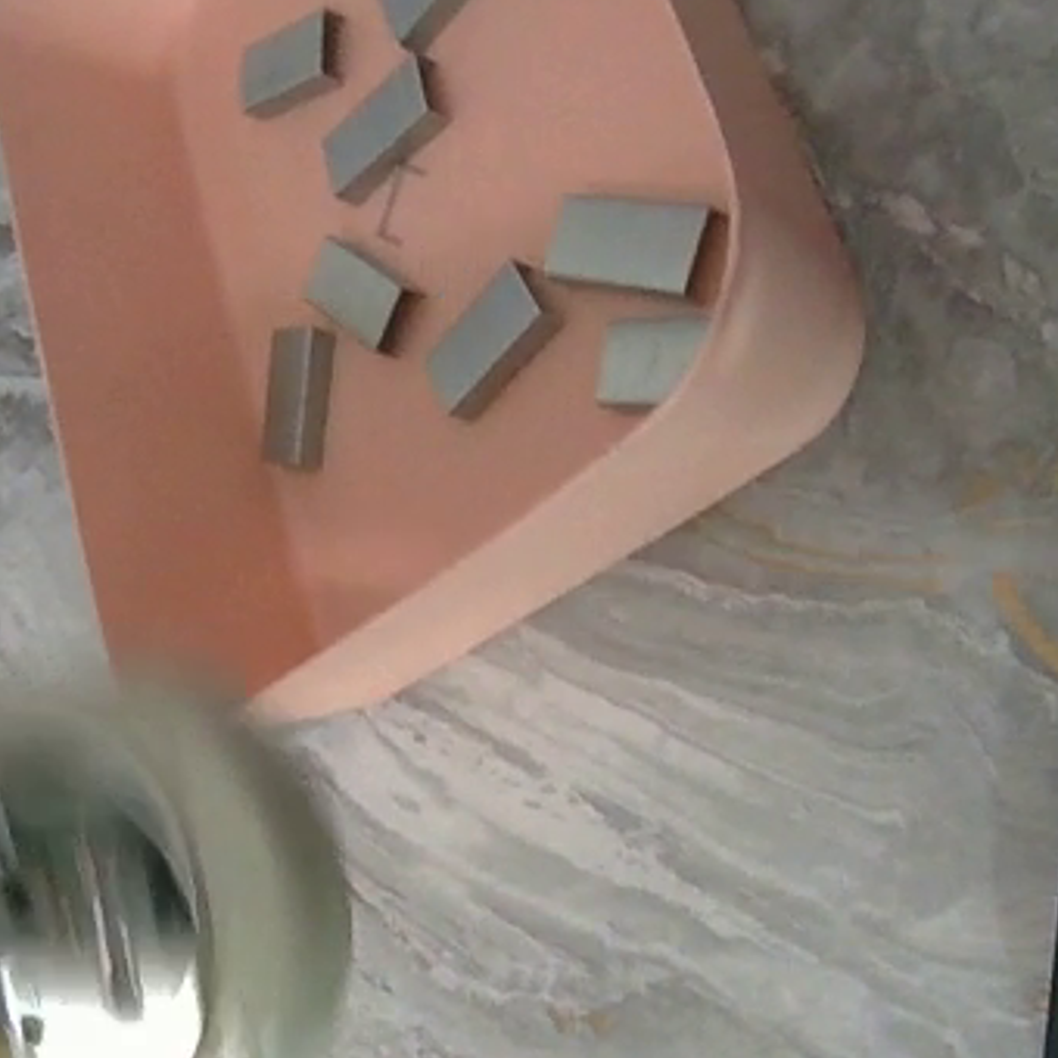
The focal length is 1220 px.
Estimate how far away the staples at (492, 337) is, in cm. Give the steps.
True size ~ 2.2 cm
Edges: (439, 393), (533, 294)
Size in pixels = sqrt((533 - 439)**2 + (393 - 294)**2) = 137 px
Depth = focal length * true size / size in pixels = 1220 * 2.2 / 137 = 19.6 cm
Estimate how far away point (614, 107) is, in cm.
18.3
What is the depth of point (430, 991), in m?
0.214
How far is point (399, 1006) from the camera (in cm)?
21.9
